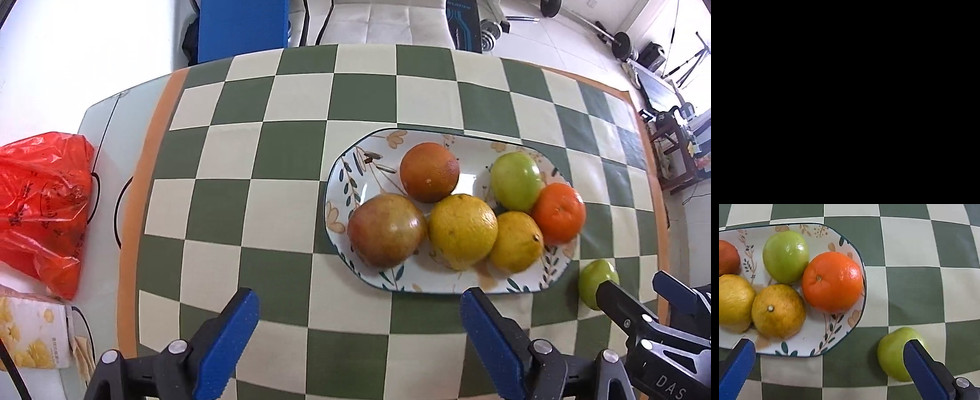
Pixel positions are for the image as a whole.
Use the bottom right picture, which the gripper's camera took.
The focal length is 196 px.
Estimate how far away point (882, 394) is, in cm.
20.6
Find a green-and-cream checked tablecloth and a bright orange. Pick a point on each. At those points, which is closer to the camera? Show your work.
Green-and-cream checked tablecloth: pixel (919, 236), depth ≈ 24.4 cm
Bright orange: pixel (832, 285), depth ≈ 18.0 cm
Depths: 18.0 < 24.4
Closer to the camera: bright orange
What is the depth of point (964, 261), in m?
0.232
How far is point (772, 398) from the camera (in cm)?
21.3
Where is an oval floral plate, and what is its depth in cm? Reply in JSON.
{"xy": [817, 347], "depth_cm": 20.1}
